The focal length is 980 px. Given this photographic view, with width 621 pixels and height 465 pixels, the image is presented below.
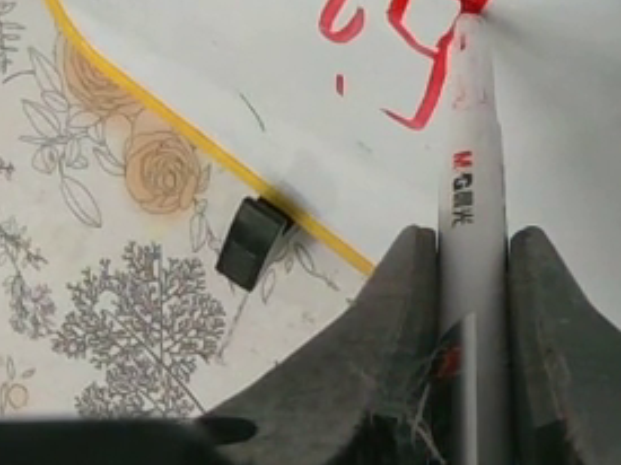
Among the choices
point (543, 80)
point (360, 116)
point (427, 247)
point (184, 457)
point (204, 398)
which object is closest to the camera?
point (184, 457)

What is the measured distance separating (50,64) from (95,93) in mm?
19

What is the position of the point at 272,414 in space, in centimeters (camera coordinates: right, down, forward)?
(-0.3, 1.4, 8.2)

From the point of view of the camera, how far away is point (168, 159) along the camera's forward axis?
0.325 meters

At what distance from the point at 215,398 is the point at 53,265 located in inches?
2.77

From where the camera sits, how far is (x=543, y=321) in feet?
0.335

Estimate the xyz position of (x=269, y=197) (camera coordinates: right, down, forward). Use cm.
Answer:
(-1.1, -1.1, 28.9)

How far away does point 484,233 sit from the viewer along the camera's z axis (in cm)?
13.5

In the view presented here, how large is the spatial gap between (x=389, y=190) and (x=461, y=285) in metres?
0.116

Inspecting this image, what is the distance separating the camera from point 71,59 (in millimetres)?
334

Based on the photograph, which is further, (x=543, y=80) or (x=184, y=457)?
(x=543, y=80)

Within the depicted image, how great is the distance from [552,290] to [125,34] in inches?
7.58

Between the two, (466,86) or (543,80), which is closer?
(466,86)

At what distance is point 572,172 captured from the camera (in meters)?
0.194

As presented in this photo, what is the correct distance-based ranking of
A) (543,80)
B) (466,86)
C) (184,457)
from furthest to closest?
(543,80) → (466,86) → (184,457)

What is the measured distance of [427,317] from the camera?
0.111 m

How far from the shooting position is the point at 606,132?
0.586ft

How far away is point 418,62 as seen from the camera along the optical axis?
0.202 meters

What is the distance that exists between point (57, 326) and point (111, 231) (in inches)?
1.45

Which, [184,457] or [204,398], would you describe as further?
[204,398]

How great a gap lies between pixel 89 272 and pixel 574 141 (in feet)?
0.643

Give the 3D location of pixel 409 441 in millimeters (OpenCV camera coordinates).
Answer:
(9, 18, 88)

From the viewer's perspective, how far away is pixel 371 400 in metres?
0.084
